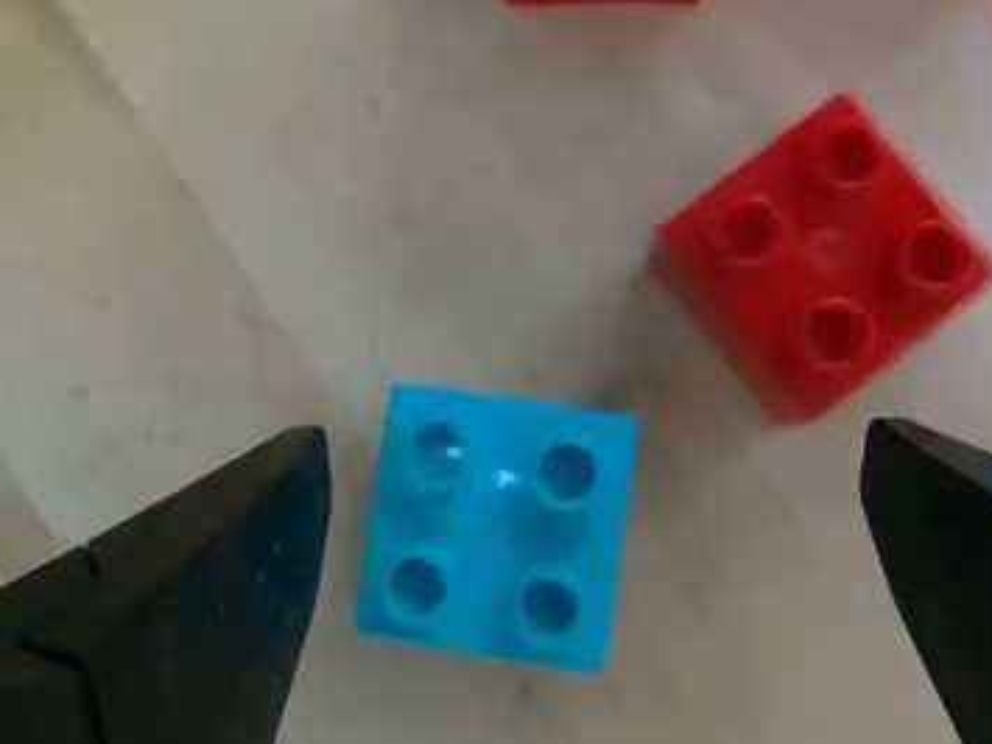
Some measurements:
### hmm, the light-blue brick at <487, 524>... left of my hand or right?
Left

